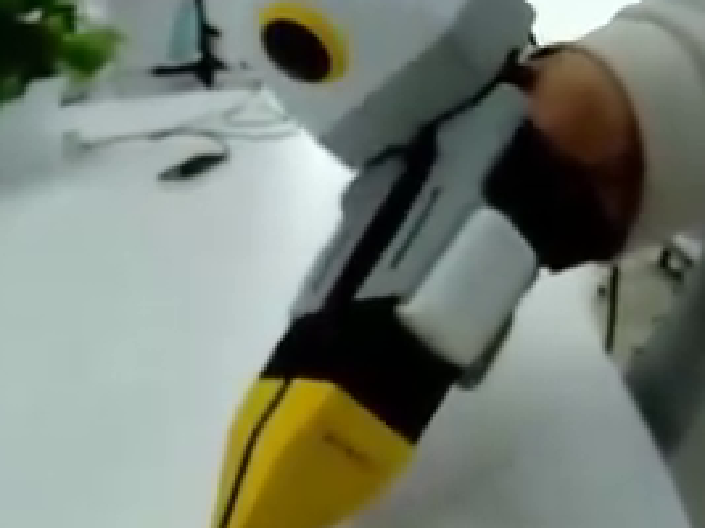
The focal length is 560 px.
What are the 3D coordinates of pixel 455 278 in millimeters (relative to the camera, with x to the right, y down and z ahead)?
(22, 3, 117)

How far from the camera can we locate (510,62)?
0.148m

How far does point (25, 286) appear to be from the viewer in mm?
324

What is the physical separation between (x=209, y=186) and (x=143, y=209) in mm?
94

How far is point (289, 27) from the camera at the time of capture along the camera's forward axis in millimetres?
150

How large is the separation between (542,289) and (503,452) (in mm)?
169

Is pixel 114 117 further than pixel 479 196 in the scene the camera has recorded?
Yes

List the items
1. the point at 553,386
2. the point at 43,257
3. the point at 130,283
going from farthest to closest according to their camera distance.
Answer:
the point at 43,257
the point at 130,283
the point at 553,386

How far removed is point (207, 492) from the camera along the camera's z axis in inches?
6.80

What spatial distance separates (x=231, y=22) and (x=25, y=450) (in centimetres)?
540.8

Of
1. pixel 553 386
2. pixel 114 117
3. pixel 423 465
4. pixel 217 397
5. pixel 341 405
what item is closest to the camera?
pixel 341 405

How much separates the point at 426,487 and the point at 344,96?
5.12 inches

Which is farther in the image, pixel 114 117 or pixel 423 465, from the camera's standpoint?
pixel 114 117

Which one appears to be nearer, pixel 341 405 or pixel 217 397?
pixel 341 405

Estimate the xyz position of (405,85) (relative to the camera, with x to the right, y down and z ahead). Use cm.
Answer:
(1.7, -4.9, 15.1)

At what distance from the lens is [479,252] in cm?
11.8

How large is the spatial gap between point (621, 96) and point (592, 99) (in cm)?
1.2

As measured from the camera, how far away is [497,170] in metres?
0.128

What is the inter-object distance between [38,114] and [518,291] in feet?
2.348

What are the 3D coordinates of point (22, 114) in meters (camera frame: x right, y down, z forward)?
(-0.411, -0.212, 0.625)

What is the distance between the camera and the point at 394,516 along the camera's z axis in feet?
0.561

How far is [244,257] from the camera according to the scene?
37.2cm

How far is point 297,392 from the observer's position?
0.122 metres
